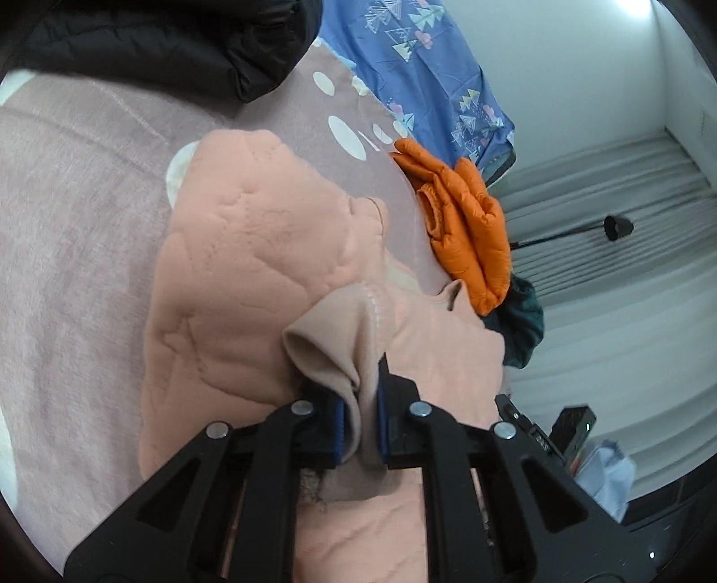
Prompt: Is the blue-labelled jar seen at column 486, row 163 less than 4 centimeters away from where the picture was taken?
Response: Blue-labelled jar not visible.

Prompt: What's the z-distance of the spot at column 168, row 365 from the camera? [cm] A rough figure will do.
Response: 8

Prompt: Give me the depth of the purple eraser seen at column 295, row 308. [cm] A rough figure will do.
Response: No purple eraser in this image.

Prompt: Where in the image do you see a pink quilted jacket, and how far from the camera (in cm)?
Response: column 251, row 268, 9 centimeters

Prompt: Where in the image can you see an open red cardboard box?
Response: Open red cardboard box not visible.

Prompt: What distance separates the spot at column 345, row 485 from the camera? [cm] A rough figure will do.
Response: 7

